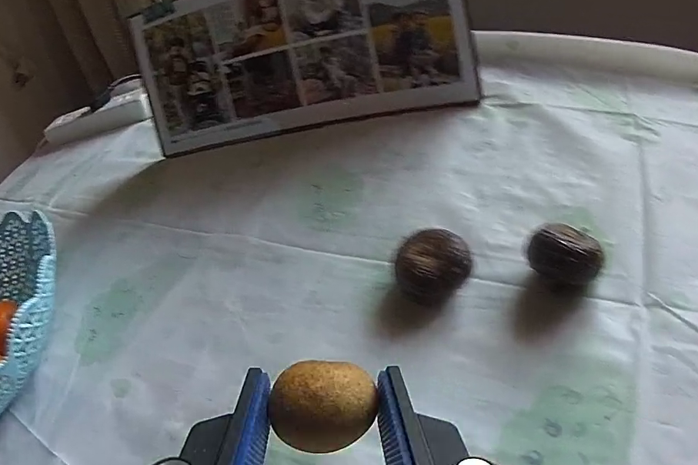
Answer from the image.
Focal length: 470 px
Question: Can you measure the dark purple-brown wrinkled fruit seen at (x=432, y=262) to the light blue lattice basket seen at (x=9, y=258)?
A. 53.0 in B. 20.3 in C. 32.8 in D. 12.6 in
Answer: D

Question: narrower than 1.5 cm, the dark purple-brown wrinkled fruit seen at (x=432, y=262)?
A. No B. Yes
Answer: A

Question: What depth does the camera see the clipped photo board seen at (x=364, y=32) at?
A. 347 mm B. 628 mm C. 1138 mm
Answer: A

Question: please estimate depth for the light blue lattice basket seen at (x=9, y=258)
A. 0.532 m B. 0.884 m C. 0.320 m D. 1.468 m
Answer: C

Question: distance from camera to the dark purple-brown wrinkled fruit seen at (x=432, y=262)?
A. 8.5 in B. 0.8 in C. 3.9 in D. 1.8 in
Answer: A

